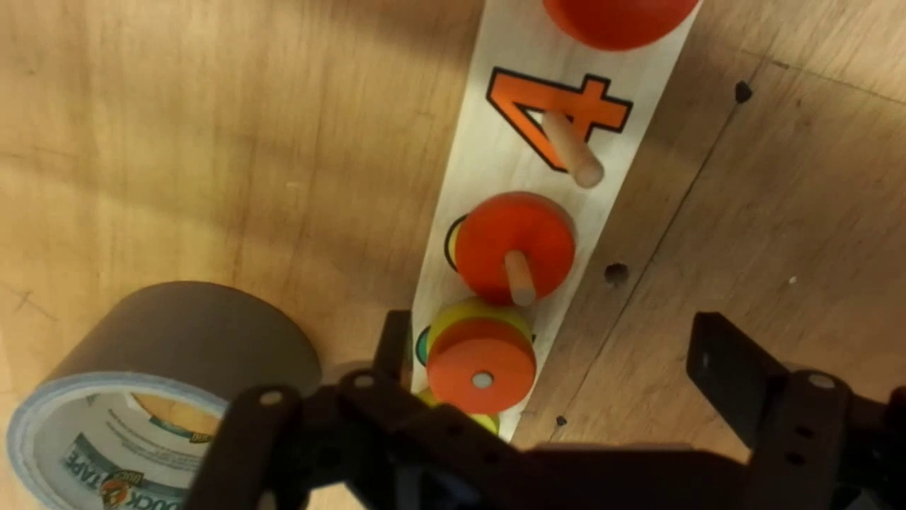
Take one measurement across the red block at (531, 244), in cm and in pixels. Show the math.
Physical size ≈ 3.8 cm
Edges: (454, 255), (574, 238)
Size in pixels = √((574 − 454)² + (255 − 238)²) = 121 px
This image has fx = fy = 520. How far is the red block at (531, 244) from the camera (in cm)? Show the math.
Distance from the camera = focal length × physical size ÷ size in pixels = 520 × 3.8 ÷ 121 = 16.3 cm
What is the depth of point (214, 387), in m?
0.16
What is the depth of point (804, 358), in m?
0.21
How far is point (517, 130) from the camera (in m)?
0.16
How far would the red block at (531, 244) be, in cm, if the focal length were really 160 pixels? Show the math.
Distance from the camera = focal length × physical size ÷ size in pixels = 160 × 3.8 ÷ 121 = 5.0 cm
